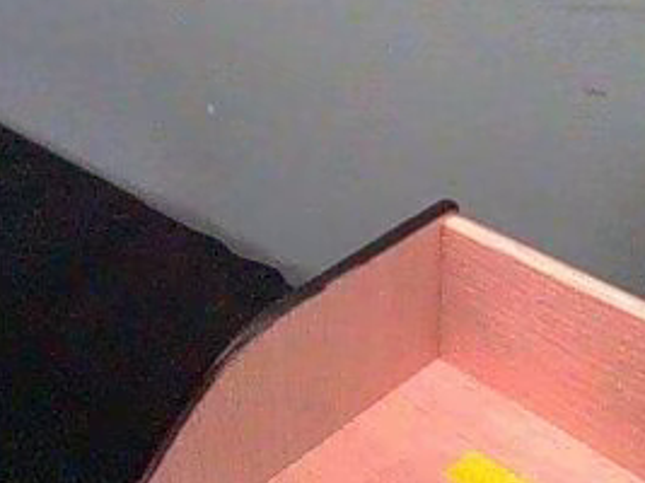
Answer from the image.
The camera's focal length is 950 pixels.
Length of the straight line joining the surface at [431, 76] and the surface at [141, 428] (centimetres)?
19.1 centimetres
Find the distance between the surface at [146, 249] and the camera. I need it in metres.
0.516 metres
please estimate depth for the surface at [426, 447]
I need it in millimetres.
280 millimetres
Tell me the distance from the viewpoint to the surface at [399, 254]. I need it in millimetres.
272 millimetres
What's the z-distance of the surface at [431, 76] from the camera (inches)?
14.6 inches
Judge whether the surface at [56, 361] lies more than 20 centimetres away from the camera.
yes
